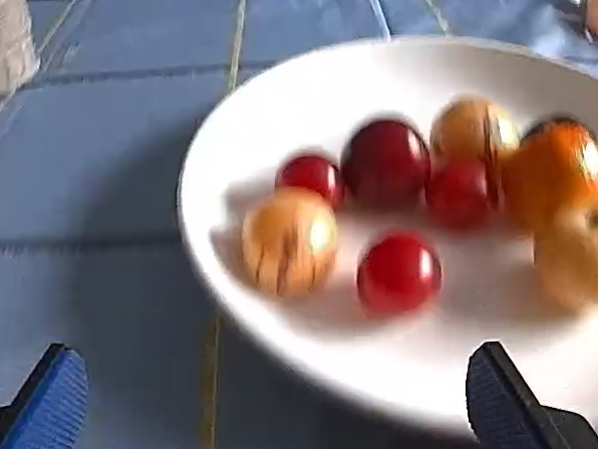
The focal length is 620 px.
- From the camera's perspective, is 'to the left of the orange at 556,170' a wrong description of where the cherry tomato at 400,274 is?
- No.
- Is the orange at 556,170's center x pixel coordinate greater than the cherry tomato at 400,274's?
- Yes.
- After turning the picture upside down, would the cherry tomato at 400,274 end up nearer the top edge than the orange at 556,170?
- Yes.
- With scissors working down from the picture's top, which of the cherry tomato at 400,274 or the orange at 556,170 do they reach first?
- The orange.
